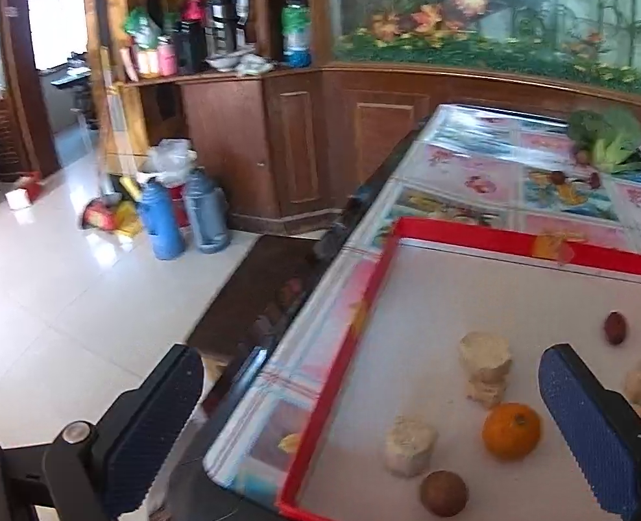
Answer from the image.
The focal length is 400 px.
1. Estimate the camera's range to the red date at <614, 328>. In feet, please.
Maybe 0.8 ft.
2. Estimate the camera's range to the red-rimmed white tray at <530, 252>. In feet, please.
Maybe 1.1 ft.
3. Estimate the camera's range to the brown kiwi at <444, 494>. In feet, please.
Maybe 0.5 ft.
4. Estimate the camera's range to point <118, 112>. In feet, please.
Maybe 5.8 ft.
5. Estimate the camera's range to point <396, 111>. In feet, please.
Maybe 4.6 ft.
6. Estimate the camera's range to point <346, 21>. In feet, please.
Maybe 4.4 ft.
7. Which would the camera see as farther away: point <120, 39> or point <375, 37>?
Probably point <120, 39>.
